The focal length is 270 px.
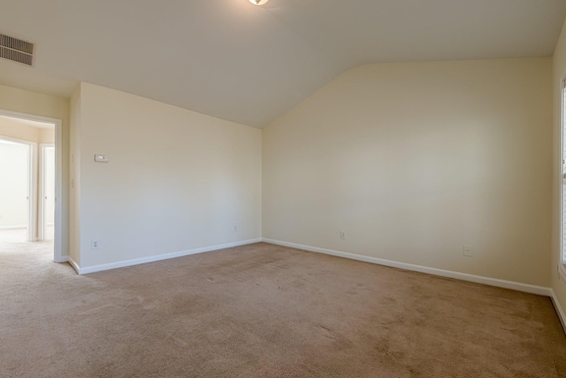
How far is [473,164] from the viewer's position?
11.5 feet

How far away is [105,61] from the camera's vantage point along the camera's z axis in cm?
316

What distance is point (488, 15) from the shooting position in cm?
255

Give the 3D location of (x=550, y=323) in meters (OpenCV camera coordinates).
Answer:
(2.26, 1.14, 2.42)

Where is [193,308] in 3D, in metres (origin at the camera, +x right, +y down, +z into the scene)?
(-0.85, 1.12, 2.51)

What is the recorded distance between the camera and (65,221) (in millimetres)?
4062

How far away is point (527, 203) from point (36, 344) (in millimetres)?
4788

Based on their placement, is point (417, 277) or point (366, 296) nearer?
point (366, 296)

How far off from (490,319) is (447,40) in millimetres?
2824

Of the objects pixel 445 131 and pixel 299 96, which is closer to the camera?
pixel 445 131

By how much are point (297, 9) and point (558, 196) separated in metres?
3.15

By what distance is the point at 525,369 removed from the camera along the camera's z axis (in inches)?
69.7

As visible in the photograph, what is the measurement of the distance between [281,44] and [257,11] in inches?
25.5

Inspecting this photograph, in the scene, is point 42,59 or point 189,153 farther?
point 189,153

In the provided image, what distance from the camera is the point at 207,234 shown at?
194 inches

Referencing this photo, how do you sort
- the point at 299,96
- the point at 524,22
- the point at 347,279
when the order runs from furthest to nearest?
1. the point at 299,96
2. the point at 347,279
3. the point at 524,22

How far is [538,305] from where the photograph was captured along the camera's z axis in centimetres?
280

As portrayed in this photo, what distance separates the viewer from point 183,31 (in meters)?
2.98

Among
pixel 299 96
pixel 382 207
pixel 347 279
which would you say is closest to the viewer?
pixel 347 279

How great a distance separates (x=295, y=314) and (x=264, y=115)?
3.94 m

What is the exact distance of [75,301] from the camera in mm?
2580

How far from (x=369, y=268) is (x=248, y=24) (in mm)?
3523

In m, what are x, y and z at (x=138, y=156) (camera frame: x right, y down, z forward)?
(-2.16, -0.48, 3.98)
